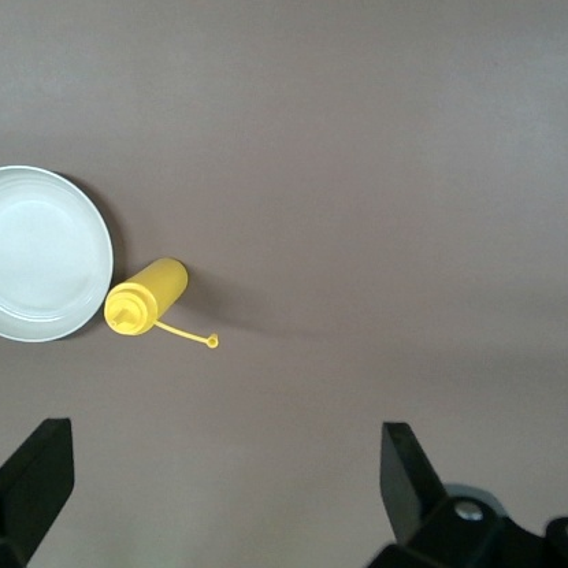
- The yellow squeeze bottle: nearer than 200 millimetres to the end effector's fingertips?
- nope
